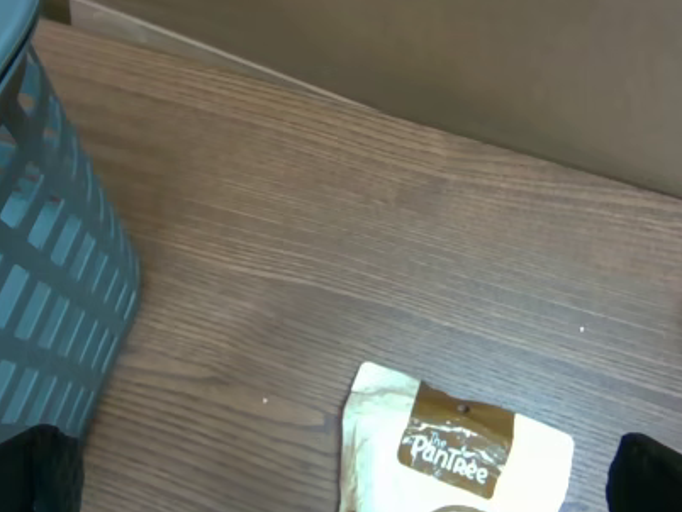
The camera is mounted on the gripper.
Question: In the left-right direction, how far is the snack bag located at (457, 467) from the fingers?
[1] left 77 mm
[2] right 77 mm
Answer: 2

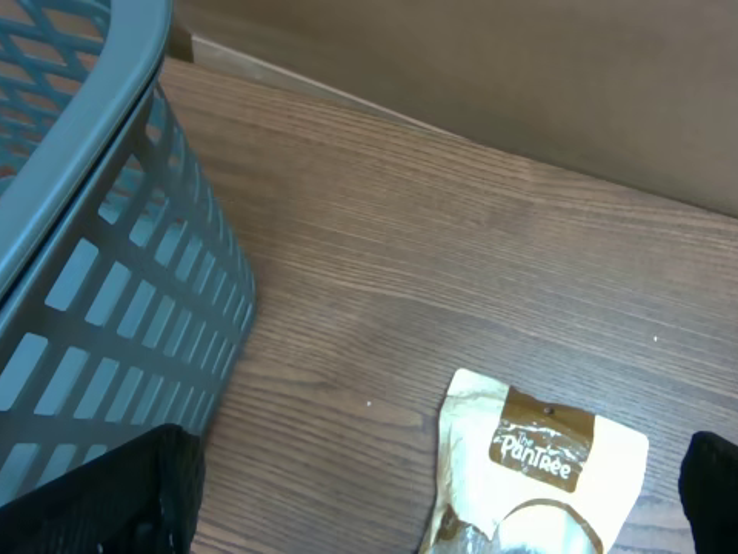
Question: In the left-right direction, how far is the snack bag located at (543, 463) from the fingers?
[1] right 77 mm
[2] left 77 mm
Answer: 1

